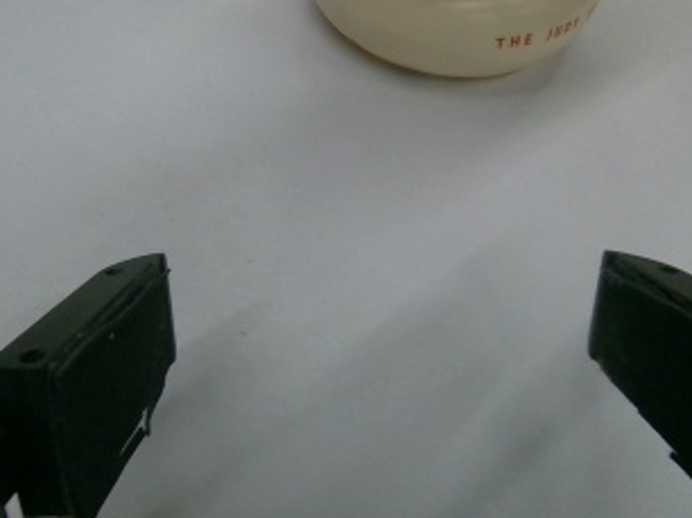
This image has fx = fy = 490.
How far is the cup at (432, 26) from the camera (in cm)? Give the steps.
Real size ≈ 7.9 cm
Edges: (333, 26), (582, 26)
Apparent size = 582 − 333 = 249 px
Depth = focal length × real size / apparent size = 490 × 7.9 / 249 = 15.5 cm
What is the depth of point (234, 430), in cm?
10.9
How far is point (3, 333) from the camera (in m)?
0.12
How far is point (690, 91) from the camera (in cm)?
17.2
